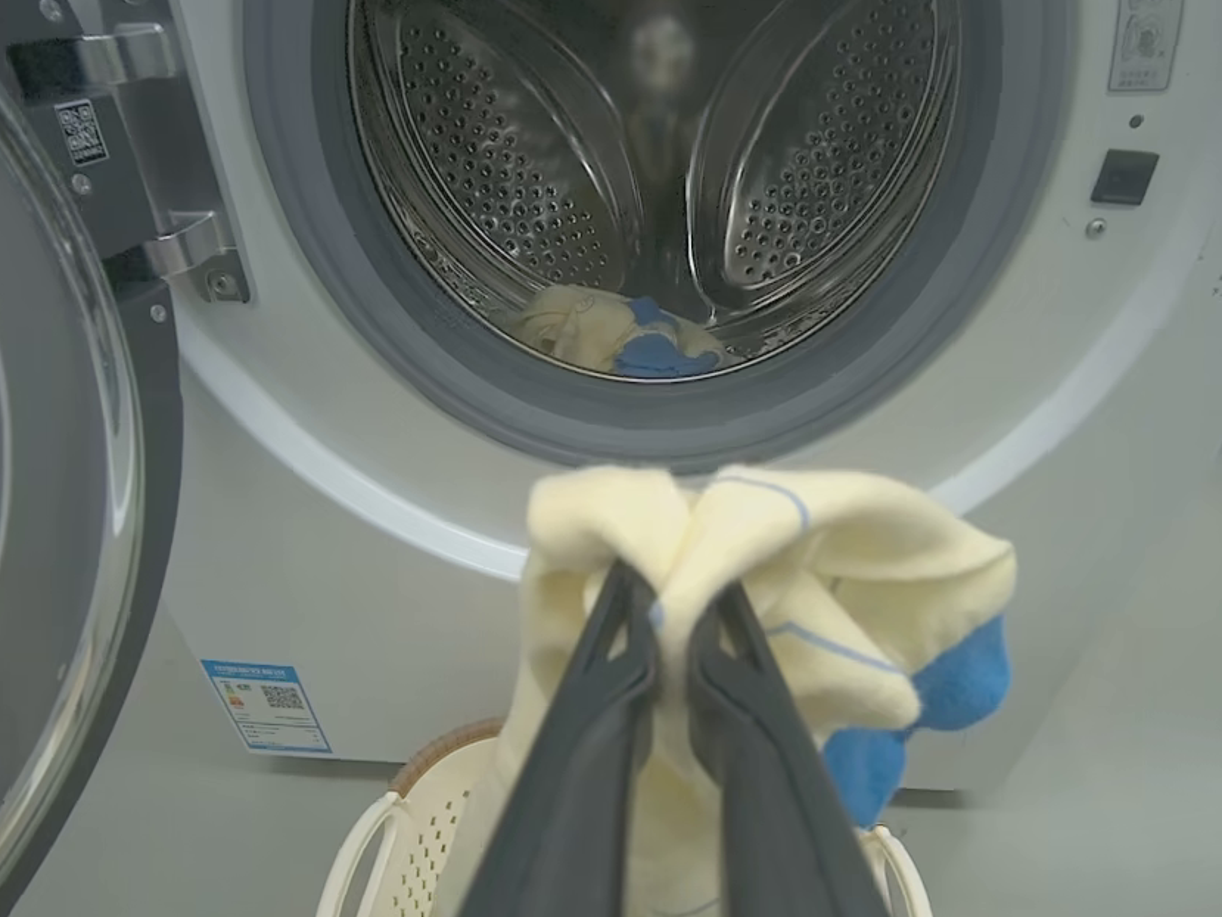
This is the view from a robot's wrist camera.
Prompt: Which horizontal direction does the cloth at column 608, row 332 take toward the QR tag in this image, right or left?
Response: left

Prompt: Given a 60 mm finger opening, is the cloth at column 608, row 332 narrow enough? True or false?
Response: true

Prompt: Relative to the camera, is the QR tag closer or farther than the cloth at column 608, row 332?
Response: closer

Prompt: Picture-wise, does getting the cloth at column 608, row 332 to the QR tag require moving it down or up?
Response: up

